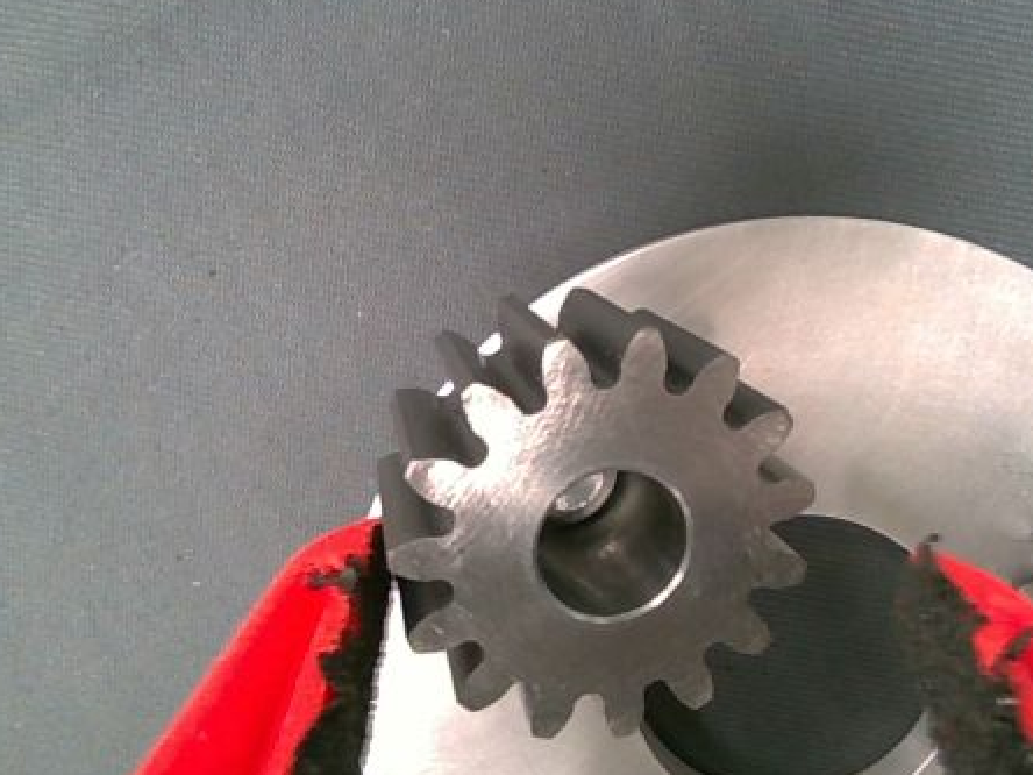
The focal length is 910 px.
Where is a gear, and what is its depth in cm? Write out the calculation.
Location: (617, 466)
Opposite edges: (401, 446), (752, 589)
Apparent size = √((752 − 401)² + (589 − 446)²) = 379 px
Actual size ≈ 3.6 cm
Distance = focal length × actual size ÷ apparent size = 910 × 3.6 ÷ 379 = 8.6 cm
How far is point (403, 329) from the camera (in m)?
0.142
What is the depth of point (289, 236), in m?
0.139
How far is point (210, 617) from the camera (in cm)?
14.9
